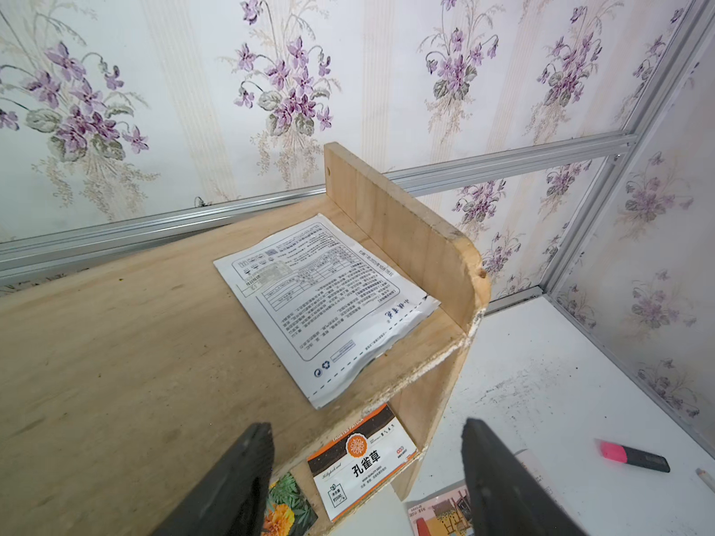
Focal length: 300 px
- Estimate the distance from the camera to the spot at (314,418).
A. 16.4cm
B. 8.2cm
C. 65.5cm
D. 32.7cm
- A.
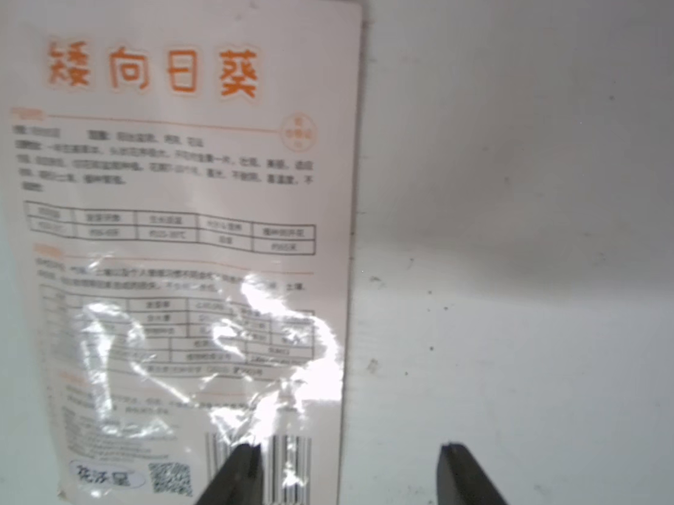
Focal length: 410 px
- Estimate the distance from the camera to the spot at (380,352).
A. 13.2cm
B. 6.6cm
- A.
